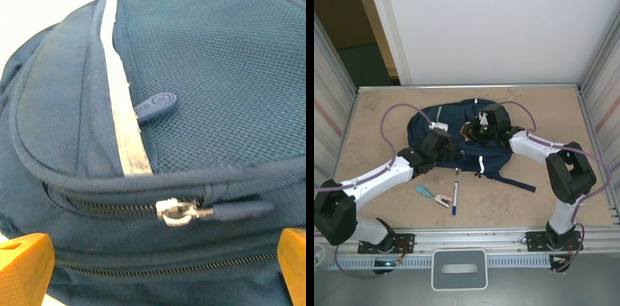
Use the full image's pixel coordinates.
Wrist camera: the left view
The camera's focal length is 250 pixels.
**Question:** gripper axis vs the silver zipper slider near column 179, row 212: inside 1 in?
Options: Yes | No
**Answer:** Yes

